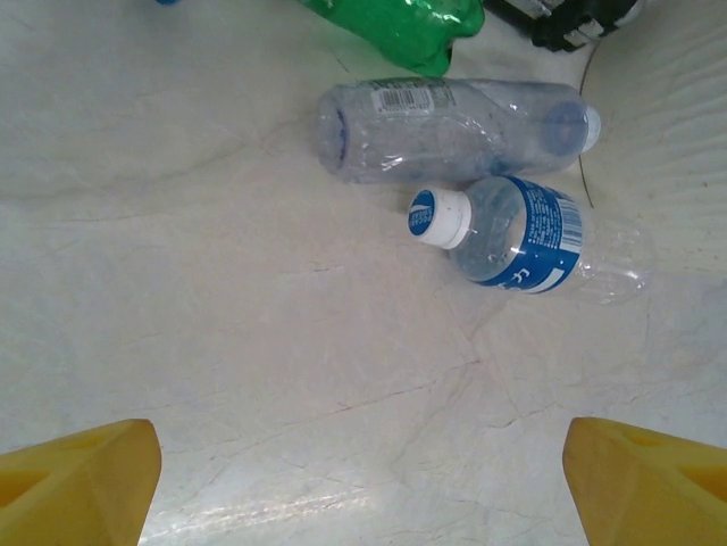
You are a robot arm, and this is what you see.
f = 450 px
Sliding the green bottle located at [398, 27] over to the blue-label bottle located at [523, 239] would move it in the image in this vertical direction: down.
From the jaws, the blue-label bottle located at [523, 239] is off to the right as seen in the photo.
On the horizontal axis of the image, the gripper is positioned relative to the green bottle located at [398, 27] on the left.
